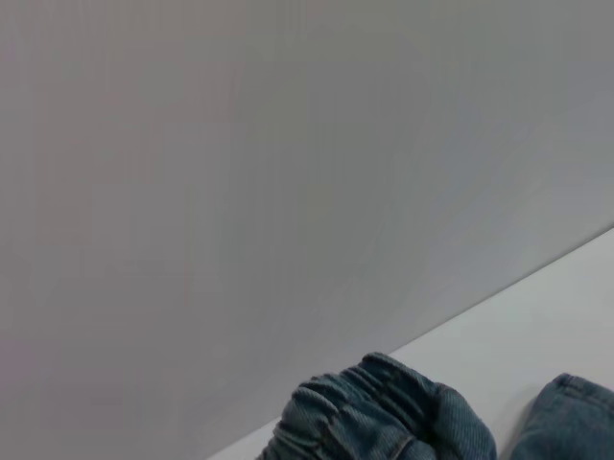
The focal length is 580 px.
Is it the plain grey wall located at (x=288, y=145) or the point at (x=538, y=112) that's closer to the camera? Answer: plain grey wall located at (x=288, y=145)
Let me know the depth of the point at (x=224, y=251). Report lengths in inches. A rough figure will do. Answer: 13
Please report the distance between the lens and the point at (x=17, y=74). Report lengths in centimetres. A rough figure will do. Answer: 24
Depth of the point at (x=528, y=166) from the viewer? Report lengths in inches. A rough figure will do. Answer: 19
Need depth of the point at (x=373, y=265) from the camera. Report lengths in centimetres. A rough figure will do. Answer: 42
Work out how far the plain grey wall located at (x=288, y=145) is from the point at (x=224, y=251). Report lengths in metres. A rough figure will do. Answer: 0.07
